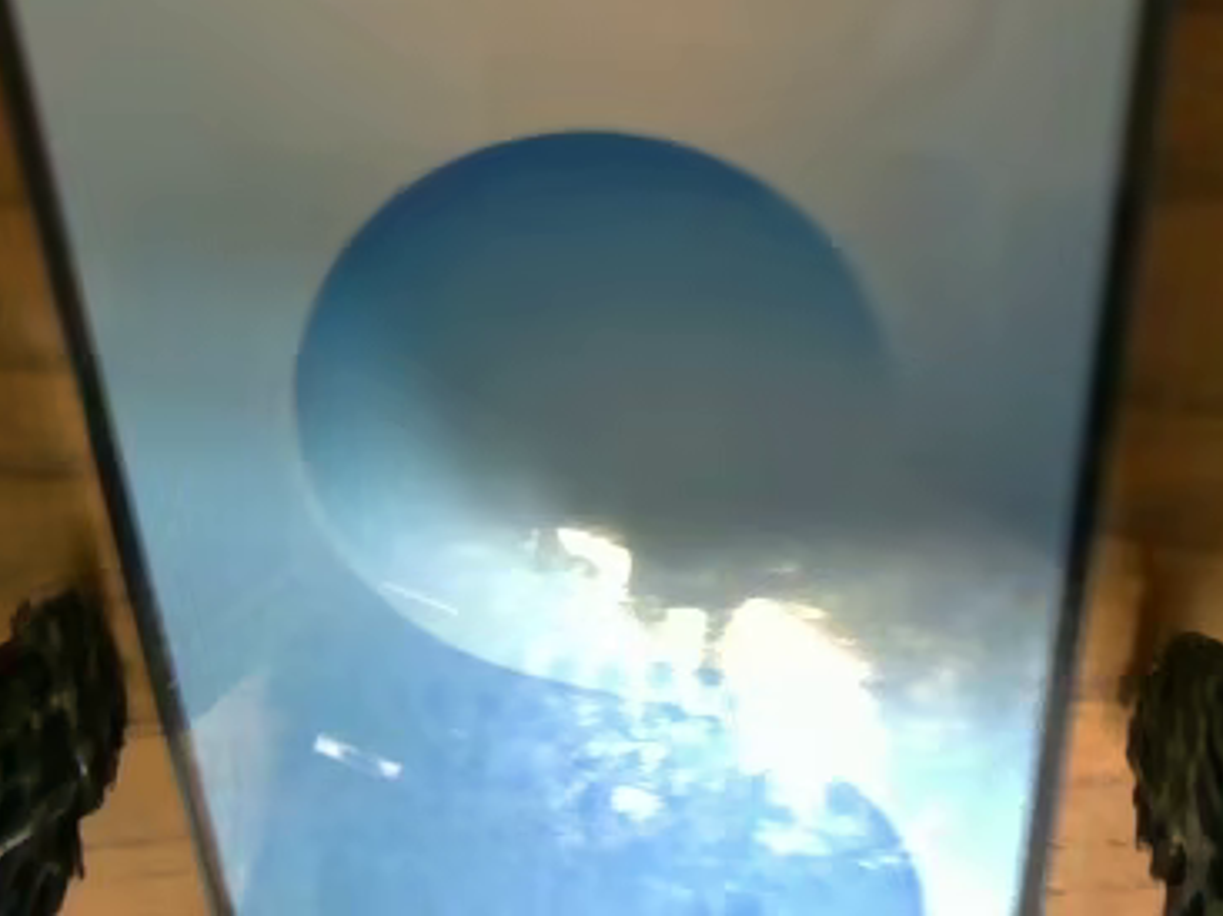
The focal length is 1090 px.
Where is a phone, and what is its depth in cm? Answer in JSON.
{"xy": [576, 45], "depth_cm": 7.6}
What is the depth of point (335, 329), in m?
0.084
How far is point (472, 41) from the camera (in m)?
0.076
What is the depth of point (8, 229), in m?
0.080
